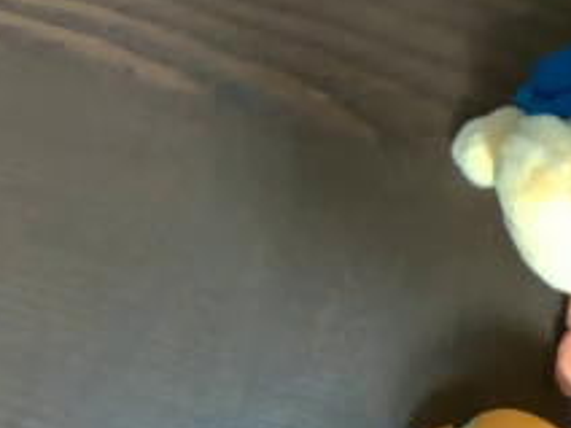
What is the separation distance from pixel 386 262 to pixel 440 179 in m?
0.034

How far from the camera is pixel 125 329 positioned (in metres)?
0.297

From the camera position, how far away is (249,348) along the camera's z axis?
0.965ft

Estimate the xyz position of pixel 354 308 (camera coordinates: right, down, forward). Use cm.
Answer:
(2.4, 3.2, 29.5)

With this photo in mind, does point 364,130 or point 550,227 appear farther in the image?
point 364,130

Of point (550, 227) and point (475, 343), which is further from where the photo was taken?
point (475, 343)

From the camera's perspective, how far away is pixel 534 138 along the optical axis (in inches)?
9.52

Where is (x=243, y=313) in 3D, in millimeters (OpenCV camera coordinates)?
(-14, 34, 296)

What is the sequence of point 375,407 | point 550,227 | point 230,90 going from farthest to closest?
point 230,90 → point 375,407 → point 550,227

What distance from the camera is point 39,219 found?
1.001 ft

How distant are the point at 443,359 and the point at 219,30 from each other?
0.450 ft

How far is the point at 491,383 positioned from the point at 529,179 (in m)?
0.082

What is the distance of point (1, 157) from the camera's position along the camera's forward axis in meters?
0.309

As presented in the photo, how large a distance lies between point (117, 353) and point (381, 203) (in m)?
0.103

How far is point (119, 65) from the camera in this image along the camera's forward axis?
0.313 meters

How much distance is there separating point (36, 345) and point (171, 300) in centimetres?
4.8

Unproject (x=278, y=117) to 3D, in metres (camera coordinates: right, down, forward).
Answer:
(-0.002, -0.033, 0.307)

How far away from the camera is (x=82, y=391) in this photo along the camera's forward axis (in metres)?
0.295

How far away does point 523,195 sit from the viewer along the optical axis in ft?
0.796

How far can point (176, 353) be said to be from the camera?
29.5cm

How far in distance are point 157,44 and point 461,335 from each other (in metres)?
0.145

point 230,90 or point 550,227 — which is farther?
point 230,90

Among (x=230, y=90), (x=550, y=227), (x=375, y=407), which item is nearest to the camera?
(x=550, y=227)
